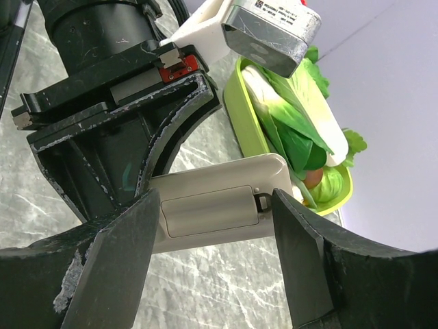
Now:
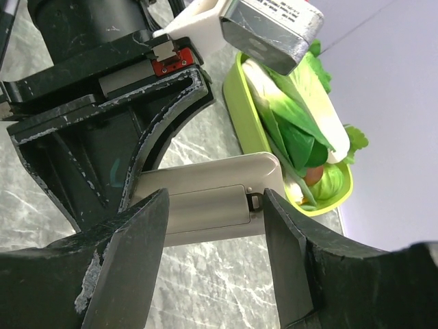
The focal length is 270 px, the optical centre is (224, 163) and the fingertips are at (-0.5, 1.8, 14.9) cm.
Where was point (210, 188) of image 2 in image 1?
[216, 189]
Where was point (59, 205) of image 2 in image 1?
[74, 210]
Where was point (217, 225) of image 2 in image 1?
[225, 226]
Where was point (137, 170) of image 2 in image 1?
[147, 173]
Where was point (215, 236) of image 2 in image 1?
[224, 238]
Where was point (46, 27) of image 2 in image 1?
[62, 42]
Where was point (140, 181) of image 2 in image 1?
[151, 185]
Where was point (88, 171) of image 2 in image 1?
[101, 176]
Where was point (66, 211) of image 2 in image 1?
[81, 215]
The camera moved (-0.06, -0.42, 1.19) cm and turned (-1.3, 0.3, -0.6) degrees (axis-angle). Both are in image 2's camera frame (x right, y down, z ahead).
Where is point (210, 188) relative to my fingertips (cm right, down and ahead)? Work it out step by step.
In image 1: (216, 189)
Lens distortion: small
With the camera's turn undone = (216, 189) rotated by (1.3, -0.3, 0.6) degrees = (214, 183)
Parallax in y = 183 - 188 = -5 px, too small to triangulate
Depth ≈ 15.3 cm
Right of the camera = (x - centre x) × depth / focal length = (210 - 224) × 15.3 / 270 = -0.8 cm
Down from the camera = (y - centre y) × depth / focal length = (188 - 163) × 15.3 / 270 = 1.4 cm
From the fingertips = (right, down, depth) - fingertips = (-0.8, 1.4, 15.3) - (-0.5, 1.8, 14.9) = (-0.3, -0.4, 0.4) cm
Would closing now pinch that exact spot? maybe
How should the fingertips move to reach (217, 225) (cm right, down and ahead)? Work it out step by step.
In image 1: (225, 226)
Lens distortion: small
With the camera's turn undone = (225, 226) rotated by (1.3, -0.3, 0.6) degrees = (223, 220)
Parallax in x = 223 - 217 = 6 px, too small to triangulate
Depth ≈ 15.4 cm
Right of the camera = (x - centre x) × depth / focal length = (217 - 224) × 15.4 / 270 = -0.4 cm
Down from the camera = (y - centre y) × depth / focal length = (225 - 163) × 15.4 / 270 = 3.5 cm
From the fingertips = (right, down, depth) - fingertips = (-0.4, 3.5, 15.4) - (-0.5, 1.8, 14.9) = (0.1, 1.7, 0.5) cm
Would closing now pinch that exact spot? maybe
